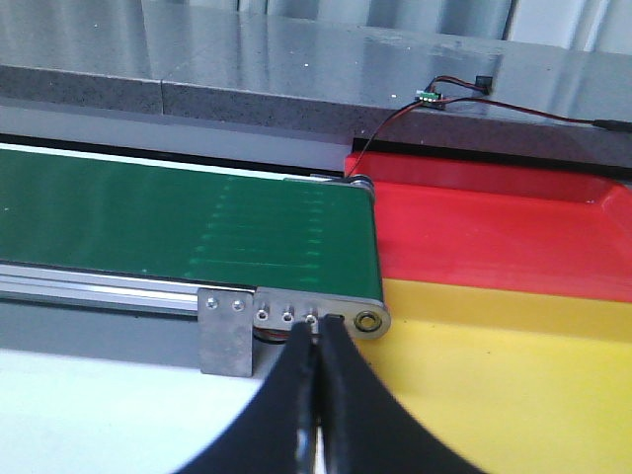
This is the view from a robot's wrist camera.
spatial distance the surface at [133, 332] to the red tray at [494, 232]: 36 cm
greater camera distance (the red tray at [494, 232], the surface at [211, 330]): The red tray at [494, 232]
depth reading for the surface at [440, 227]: 51 cm
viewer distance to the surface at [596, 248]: 50 cm
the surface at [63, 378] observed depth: 31 cm
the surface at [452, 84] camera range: 62 cm
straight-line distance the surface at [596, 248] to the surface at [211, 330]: 41 cm
